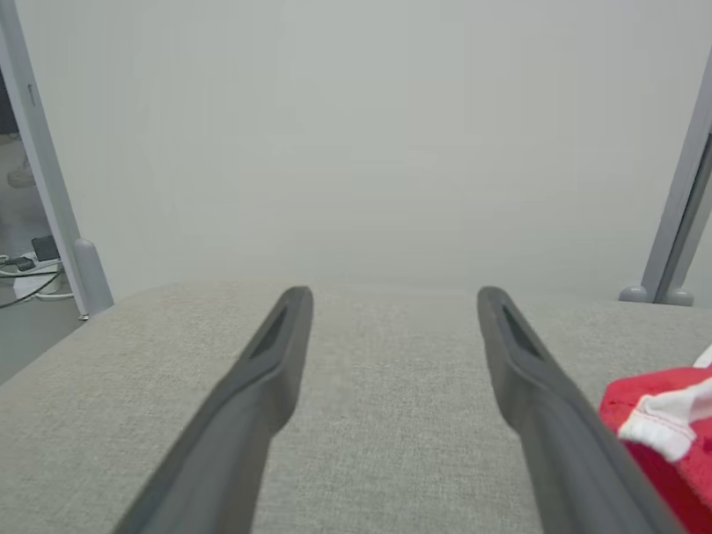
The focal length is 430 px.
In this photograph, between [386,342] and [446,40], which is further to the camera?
[446,40]

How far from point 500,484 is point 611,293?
0.557 m

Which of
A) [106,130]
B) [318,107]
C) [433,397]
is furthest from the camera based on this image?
[106,130]

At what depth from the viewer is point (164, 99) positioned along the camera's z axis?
2.247ft

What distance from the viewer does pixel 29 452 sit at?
0.257 meters

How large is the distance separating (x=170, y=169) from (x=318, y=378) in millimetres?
573

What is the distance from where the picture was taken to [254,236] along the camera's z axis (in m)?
0.756

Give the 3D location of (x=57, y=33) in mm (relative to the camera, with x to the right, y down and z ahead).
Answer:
(-440, -346, 678)

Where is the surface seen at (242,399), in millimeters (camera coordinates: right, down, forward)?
(-19, 23, 76)

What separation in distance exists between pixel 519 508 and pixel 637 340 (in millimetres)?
190

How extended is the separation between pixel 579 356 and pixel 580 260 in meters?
0.398

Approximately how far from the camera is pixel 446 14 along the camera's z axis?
536 mm

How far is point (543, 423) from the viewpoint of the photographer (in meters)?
0.067

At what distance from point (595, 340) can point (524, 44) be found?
406 millimetres

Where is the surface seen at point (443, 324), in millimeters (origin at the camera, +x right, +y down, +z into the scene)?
(72, 47, 344)

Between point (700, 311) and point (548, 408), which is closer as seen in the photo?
point (548, 408)

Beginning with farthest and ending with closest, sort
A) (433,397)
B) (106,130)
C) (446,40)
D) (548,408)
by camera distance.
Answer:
1. (106,130)
2. (446,40)
3. (433,397)
4. (548,408)

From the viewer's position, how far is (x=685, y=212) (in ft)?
1.889

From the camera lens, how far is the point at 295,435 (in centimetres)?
24.8

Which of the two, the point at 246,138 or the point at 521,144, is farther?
the point at 246,138

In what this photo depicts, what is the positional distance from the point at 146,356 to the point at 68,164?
61.0cm

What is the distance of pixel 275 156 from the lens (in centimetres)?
68.1

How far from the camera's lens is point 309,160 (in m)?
0.671
